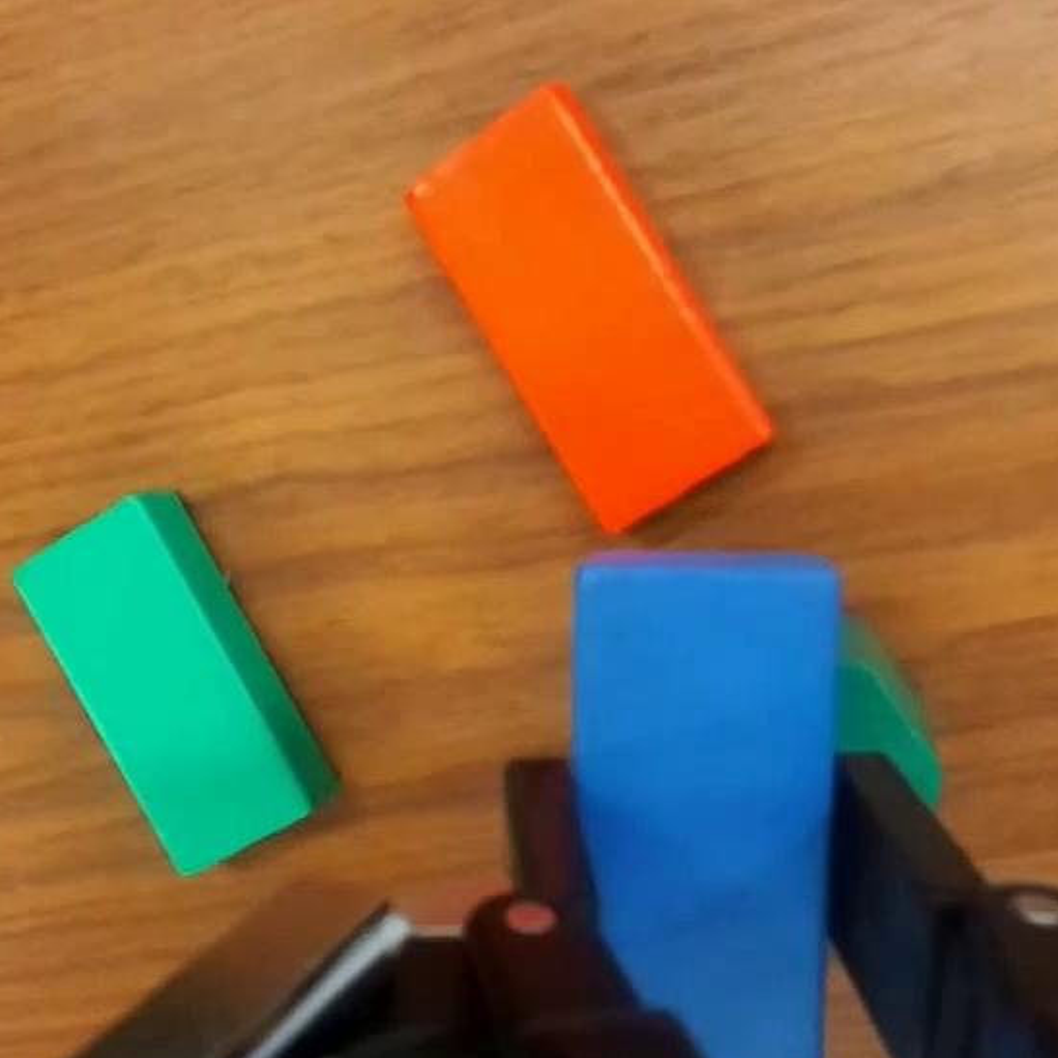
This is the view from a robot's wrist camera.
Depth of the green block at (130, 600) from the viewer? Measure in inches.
9.2 in
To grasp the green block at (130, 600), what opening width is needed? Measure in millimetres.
31 mm
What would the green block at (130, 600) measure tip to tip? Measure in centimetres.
6.0 cm
